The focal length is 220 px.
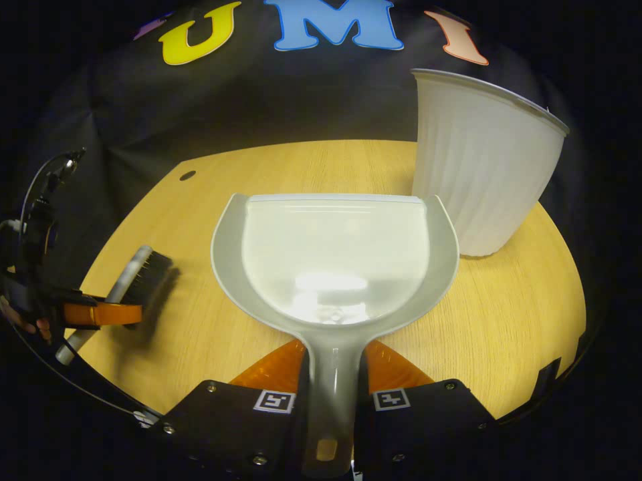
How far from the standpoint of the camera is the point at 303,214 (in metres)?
0.180

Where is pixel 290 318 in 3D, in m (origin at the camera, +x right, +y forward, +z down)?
(-0.021, 0.139, 0.059)

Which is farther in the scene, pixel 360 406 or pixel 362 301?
pixel 362 301

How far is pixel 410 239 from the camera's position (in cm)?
16.6

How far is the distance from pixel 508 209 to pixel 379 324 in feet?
0.569

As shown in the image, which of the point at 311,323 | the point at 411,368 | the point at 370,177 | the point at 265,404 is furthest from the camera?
the point at 370,177

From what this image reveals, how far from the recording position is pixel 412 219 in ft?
0.566

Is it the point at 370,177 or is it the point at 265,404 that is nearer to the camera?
the point at 265,404

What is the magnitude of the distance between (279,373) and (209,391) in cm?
3.8

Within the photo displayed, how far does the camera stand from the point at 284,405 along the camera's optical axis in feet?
0.187

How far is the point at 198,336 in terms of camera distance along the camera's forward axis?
0.580 feet

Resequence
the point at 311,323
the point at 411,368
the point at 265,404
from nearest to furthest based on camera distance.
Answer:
1. the point at 265,404
2. the point at 411,368
3. the point at 311,323

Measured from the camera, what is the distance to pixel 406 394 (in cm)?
6.0

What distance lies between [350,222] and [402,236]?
0.146ft

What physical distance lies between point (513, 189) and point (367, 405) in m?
0.211

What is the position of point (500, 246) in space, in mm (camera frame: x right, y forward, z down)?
(211, 197, 2)

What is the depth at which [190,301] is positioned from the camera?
0.207 metres

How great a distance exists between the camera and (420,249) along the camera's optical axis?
162 millimetres

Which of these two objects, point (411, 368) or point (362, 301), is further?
point (362, 301)

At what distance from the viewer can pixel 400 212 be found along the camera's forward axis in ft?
0.575

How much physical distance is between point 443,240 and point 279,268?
0.126 metres

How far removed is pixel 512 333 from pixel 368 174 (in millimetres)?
321

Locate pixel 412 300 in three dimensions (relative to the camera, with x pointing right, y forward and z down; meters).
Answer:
(0.064, 0.138, 0.046)
